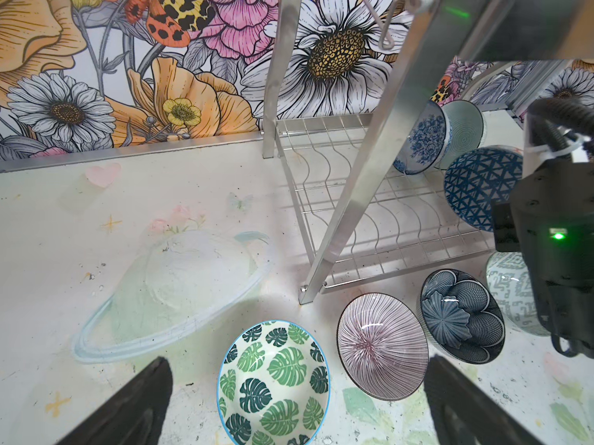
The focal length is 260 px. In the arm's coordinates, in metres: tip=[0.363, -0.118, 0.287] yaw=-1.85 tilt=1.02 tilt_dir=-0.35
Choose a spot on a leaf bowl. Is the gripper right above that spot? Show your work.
Leaf bowl: pixel (274, 378)
Spot straight below the gripper: (272, 390)
Error right in the picture ≈ 0.003 m
Error up in the picture ≈ 0.012 m
Picture right, in the arm's axes = (cos(yaw), sin(yaw)) = (cos(-1.85), sin(-1.85)) = (-0.276, -0.961)
Picture up, in the arm's axes = (-sin(yaw), cos(yaw)) = (0.961, -0.276)
Move = error right * picture right + error up * picture up = 0.003 * (-0.276, -0.961) + 0.012 * (0.961, -0.276) = (0.011, -0.006) m
Goal = tip + move = (0.363, -0.118) + (0.011, -0.006) = (0.374, -0.124) m
Distance to move = sqrt(0.011^2 + (-0.006)^2) = 0.013 m
Lined up (within 0.02 m)? 0.013 < 0.02, so yes
